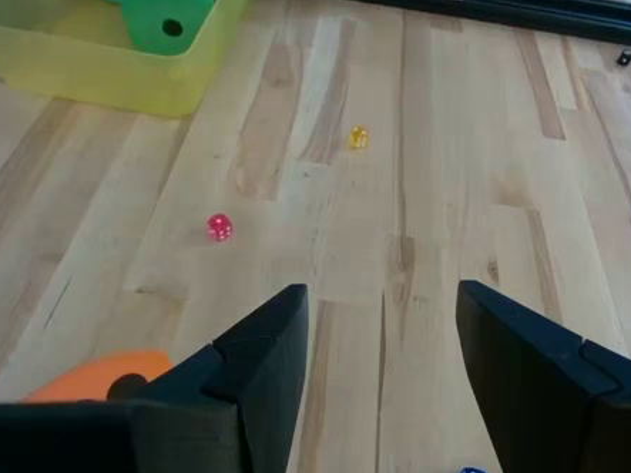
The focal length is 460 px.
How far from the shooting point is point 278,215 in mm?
358

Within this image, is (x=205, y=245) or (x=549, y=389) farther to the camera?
(x=205, y=245)

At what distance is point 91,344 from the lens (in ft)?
0.958

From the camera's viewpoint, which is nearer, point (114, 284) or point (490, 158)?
point (114, 284)

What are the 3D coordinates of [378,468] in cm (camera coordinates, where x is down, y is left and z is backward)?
(13.0, -3.5, -25.9)

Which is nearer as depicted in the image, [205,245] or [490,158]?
[205,245]

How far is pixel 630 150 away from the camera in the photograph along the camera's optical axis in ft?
1.419

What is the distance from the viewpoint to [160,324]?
0.991ft

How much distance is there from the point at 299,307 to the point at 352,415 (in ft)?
0.674

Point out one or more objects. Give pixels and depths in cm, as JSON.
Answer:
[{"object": "orange-red die", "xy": [220, 228], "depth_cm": 33.4}]

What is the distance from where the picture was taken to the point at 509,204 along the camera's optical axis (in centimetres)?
38.1

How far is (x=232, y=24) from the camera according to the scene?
1.572ft

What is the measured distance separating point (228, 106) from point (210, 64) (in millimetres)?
41

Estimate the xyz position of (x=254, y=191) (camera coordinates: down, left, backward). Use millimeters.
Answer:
(-36, 48, -371)

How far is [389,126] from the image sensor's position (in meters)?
0.427

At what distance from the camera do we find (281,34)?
0.502 m

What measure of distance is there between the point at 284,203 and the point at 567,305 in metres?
0.226
